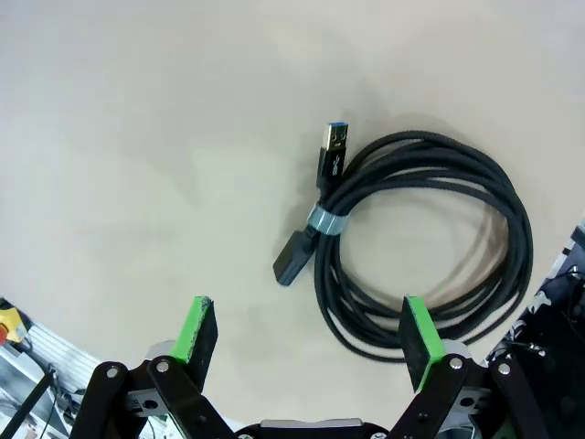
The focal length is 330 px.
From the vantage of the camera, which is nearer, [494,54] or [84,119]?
[494,54]

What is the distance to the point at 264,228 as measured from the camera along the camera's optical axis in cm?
19.7

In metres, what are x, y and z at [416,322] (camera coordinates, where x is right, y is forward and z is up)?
(0.046, 0.115, -0.036)

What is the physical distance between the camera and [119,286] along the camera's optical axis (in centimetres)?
23.8

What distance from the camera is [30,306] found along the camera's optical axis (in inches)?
11.24

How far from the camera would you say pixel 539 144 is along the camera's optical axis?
14.9 cm

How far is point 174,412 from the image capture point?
7.4cm

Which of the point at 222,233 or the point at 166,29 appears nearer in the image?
the point at 166,29

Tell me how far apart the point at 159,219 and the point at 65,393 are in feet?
2.504

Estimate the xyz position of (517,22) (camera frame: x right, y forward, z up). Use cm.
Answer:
(12.0, 12.4, 11.0)

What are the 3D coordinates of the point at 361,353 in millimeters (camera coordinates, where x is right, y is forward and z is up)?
(44, 200, -81)

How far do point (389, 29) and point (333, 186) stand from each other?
0.283 feet

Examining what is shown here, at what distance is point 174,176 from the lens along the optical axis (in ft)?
0.627

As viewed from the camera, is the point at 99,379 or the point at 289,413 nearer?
the point at 99,379

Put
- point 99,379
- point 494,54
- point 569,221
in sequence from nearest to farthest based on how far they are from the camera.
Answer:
point 99,379
point 494,54
point 569,221

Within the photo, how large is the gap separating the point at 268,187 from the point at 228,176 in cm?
2.4

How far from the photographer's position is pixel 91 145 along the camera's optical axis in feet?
0.625

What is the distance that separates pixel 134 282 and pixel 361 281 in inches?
6.59

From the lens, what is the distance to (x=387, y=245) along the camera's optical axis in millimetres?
189

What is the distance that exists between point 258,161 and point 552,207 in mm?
183

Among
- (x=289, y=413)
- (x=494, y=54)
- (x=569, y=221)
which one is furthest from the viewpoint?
(x=289, y=413)

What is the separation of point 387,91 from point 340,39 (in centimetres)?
3.5

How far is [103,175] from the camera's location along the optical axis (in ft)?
0.651
